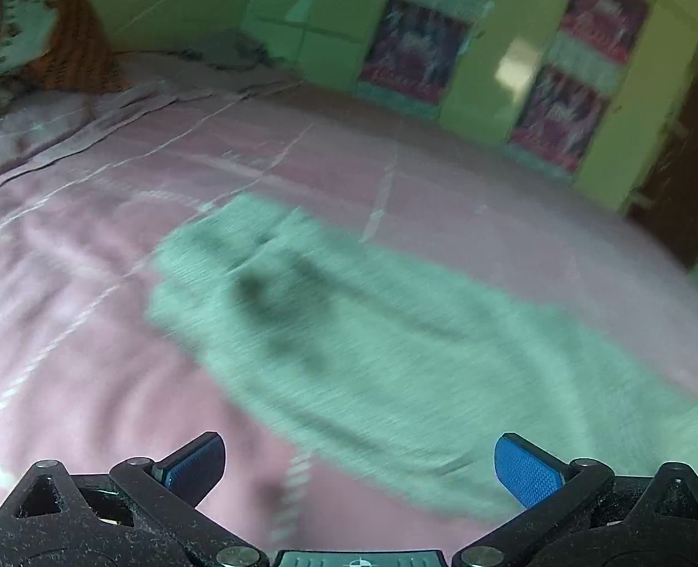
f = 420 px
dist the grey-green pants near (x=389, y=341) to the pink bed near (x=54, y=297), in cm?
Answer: 22.7 cm
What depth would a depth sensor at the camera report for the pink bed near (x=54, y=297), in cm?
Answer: 22.5 cm
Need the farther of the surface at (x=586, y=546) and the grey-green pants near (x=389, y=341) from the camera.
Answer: the grey-green pants near (x=389, y=341)
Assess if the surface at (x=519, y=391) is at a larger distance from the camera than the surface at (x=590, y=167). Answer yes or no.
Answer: no
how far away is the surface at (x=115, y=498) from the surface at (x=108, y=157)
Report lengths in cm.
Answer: 48.4 cm
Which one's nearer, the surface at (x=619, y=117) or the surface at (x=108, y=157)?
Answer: the surface at (x=108, y=157)
